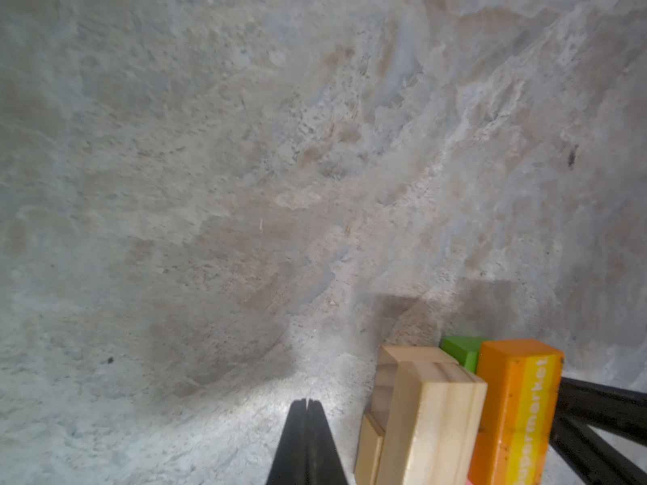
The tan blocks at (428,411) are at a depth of 0.095 metres.
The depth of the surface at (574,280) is 0.157 metres.
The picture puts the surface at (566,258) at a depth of 0.153 metres.
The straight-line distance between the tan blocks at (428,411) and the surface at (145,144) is 0.127 metres.
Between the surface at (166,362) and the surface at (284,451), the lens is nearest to the surface at (284,451).
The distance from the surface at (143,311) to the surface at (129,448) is 0.049 metres.
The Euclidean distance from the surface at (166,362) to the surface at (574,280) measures 0.204 metres.
